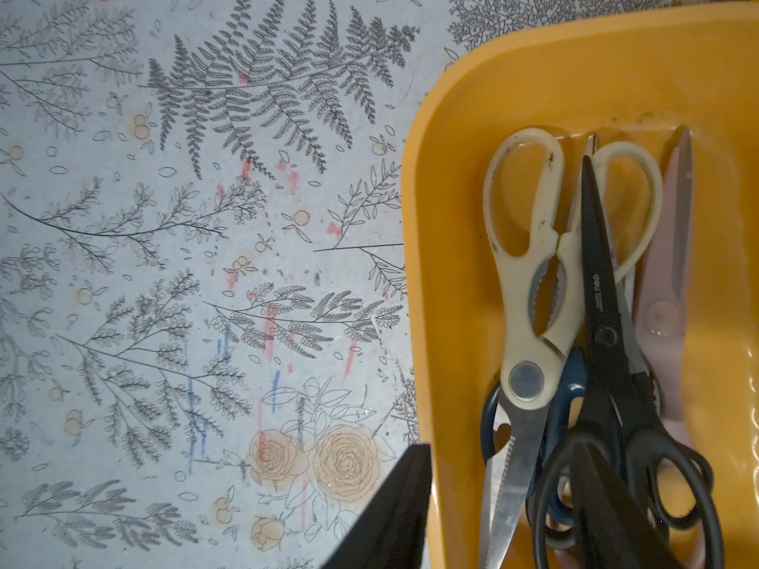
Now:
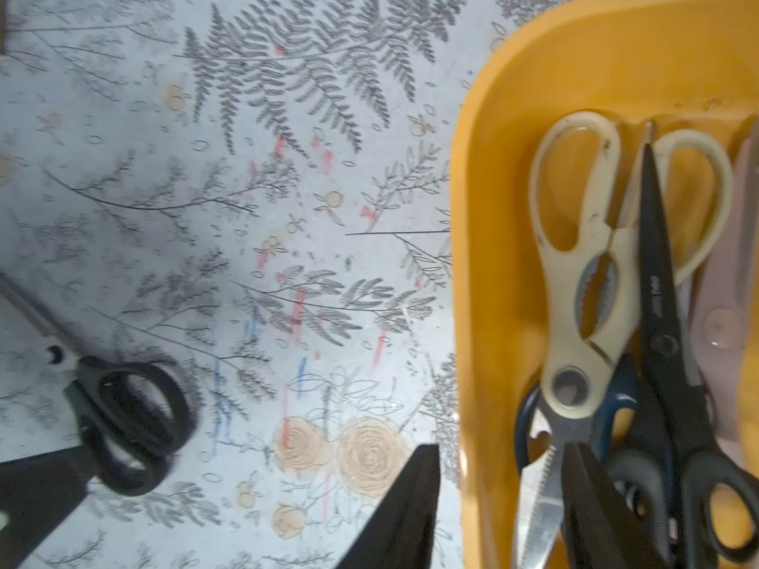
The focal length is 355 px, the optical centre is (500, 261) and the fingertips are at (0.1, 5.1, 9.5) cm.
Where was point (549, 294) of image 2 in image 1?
[504, 296]
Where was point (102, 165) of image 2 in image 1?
[68, 195]
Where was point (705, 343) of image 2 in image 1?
[649, 332]
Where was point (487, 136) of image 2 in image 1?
[437, 154]
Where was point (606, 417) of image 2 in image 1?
[561, 406]
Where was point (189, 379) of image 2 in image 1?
[162, 401]
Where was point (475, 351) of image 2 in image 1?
[430, 352]
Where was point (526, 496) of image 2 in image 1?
[491, 486]
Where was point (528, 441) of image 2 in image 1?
[493, 434]
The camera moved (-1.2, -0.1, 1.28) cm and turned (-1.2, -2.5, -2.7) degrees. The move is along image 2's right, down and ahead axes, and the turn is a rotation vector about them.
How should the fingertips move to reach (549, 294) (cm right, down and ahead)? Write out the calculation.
Match in image 1: (504, 296)
Lens distortion: small
With the camera's turn undone = (504, 296) rotated by (1.2, 2.5, 2.7) degrees = (518, 289)
Shift in x = 518 - 549 = -31 px
Pixels from centre = 518 - 500 = 18 px
Depth = (focal length * move right - pixels from centre * move ahead) / shift = (355 * (-1.2) - 18 * 1.28) / (-31) = (-426 - 23.04) / (-31) = -449.04 / (-31) = 14.5 cm
Right of the camera = (x - centre x) * depth / focal length = (549 - 500) * 14.5 / 355 = 2.0 cm
Down from the camera = (y - centre y) * depth / focal length = (294 - 261) * 14.5 / 355 = 1.3 cm
Offset = (right, down, depth) - fingertips = (2.0, 1.3, 14.5) - (0.1, 5.1, 9.5) = (1.9, -3.8, 5.0) cm
Between the fingers? no
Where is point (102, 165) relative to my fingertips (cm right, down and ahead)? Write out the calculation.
Match in image 1: (68, 195)
Lens distortion: small
With the camera's turn undone = (68, 195) rotated by (1.2, 2.5, 2.7) degrees = (106, 172)
Shift in y = 172 - 165 = 7 px, too small to triangulate
Depth by eye ≈ 20.0 cm
Right of the camera ≈ -22.5 cm
Down from the camera ≈ -5.0 cm
Offset = (right, down, depth) - fingertips = (-22.5, -5.0, 20.0) - (0.1, 5.1, 9.5) = (-22.6, -10.1, 10.5) cm
Between the fingers? no
